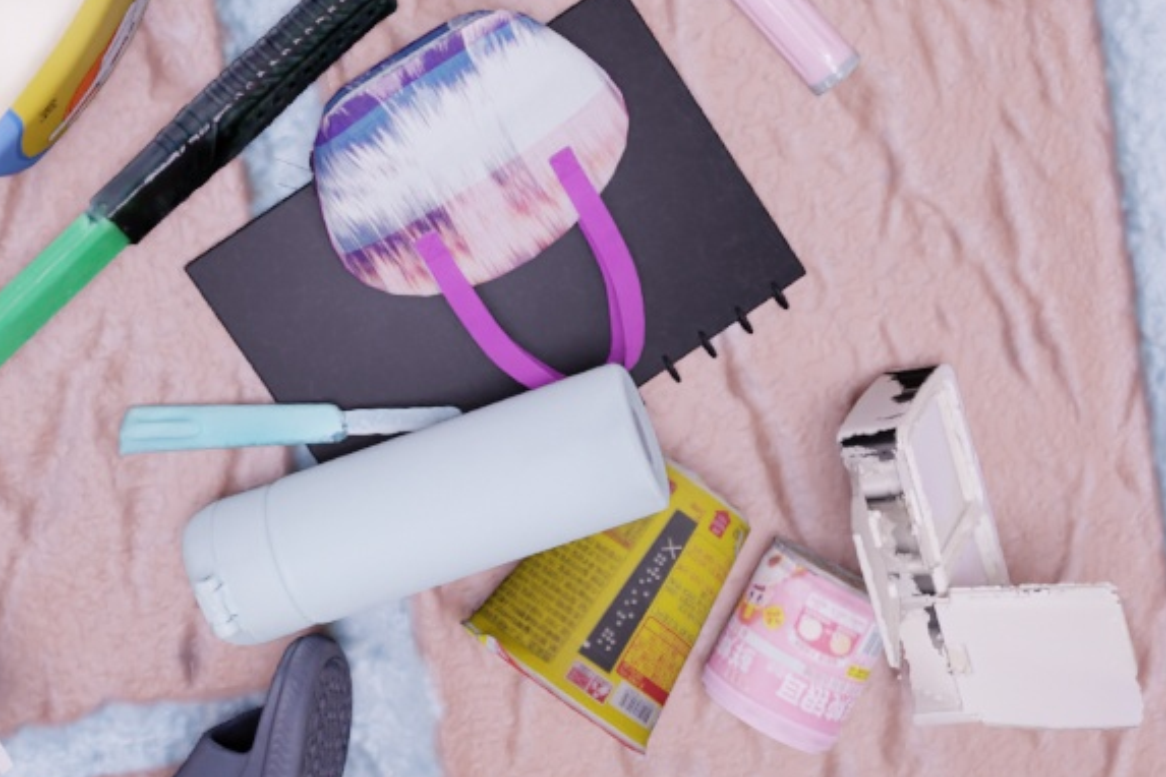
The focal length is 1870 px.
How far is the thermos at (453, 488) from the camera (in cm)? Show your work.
Opposite edges: (192, 592), (656, 435)
True size across the line of sight ~ 20.7 cm
Size in the image = sqrt((656 - 192)**2 + (592 - 435)**2) = 490 px
Distance = focal length * true size / size in the image = 1870 * 20.7 / 490 = 79.0 cm
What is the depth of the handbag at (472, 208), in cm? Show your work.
Opposite edges: (518, 12), (518, 383)
True size across the line of sight ~ 16.0 cm
Size in the image = 383 - 12 = 371 px
Distance = focal length * true size / size in the image = 1870 * 16.0 / 371 = 80.6 cm
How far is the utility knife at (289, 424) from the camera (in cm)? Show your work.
Opposite edges: (119, 424), (452, 418)
True size across the line of sight ~ 14.7 cm
Size in the image = sqrt((452 - 119)**2 + (424 - 418)**2) = 333 px
Distance = focal length * true size / size in the image = 1870 * 14.7 / 333 = 82.5 cm
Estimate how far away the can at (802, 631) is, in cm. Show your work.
Opposite edges: (840, 572), (751, 727)
True size across the line of sight ~ 8.1 cm
Size in the image = sqrt((840 - 751)**2 + (727 - 572)**2) = 179 px
Distance = focal length * true size / size in the image = 1870 * 8.1 / 179 = 84.6 cm
